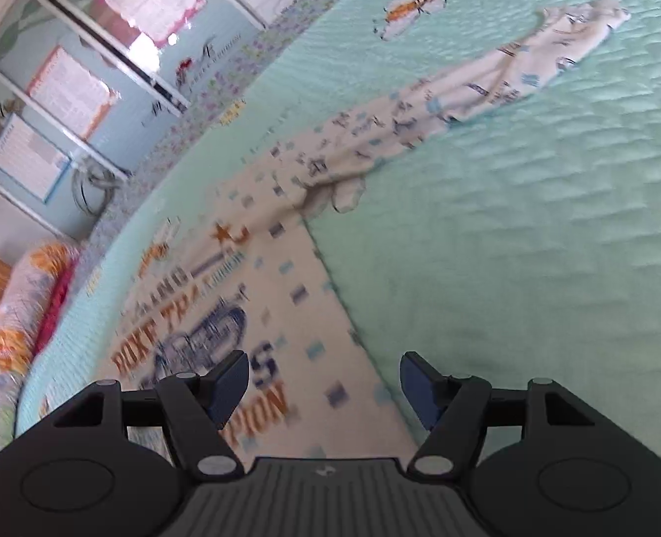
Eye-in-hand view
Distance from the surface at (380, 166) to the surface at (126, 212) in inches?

40.8 inches.

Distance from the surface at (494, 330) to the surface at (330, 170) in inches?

8.3 inches.

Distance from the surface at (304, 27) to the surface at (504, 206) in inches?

35.5 inches.

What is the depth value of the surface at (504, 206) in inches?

7.1 inches.

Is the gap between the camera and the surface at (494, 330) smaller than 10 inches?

Yes.

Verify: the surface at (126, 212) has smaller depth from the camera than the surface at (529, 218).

No.

